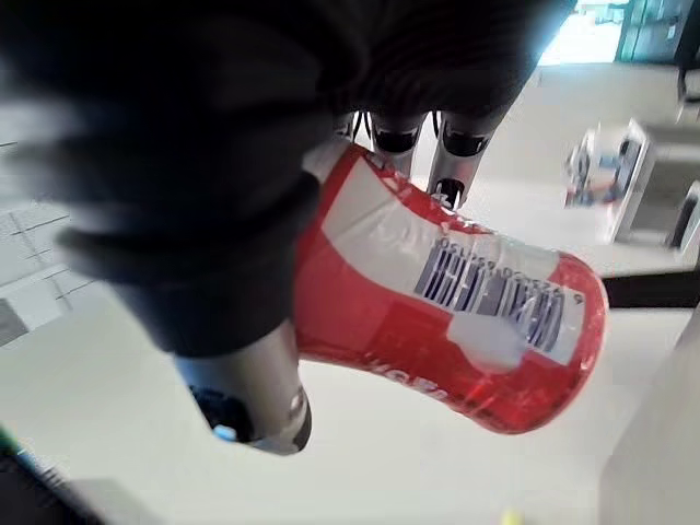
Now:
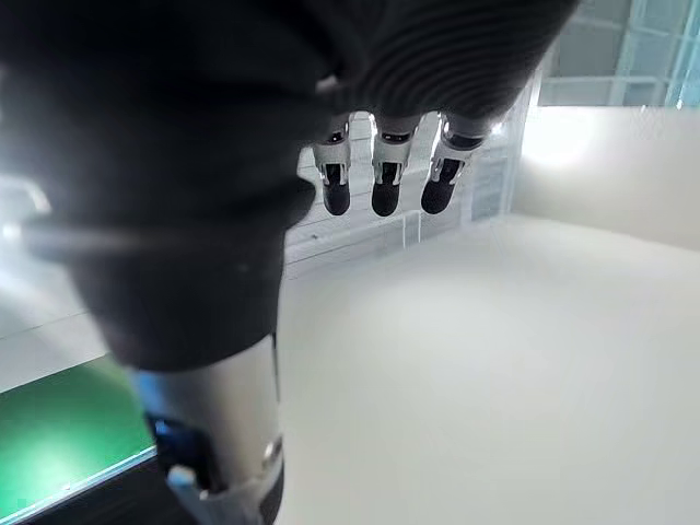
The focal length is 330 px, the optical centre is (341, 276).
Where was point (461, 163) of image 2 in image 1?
on the gripper
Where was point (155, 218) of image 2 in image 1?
on the gripper
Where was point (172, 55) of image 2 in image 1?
on the gripper
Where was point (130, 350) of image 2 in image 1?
on the gripper
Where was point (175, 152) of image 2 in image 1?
on the gripper
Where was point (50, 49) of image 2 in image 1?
on the gripper
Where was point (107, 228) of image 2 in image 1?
on the gripper
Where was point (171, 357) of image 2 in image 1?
on the gripper
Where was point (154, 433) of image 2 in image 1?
on the gripper
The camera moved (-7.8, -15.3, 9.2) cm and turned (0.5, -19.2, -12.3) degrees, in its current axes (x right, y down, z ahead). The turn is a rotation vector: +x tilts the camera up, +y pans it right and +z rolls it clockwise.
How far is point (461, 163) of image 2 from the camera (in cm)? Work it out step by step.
Same point in image 1: it moves with the camera, so can't triangulate
Estimated depth ≈ 14.2 cm
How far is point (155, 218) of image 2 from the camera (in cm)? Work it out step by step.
Same point in image 1: it moves with the camera, so can't triangulate
Estimated depth ≈ 5.3 cm
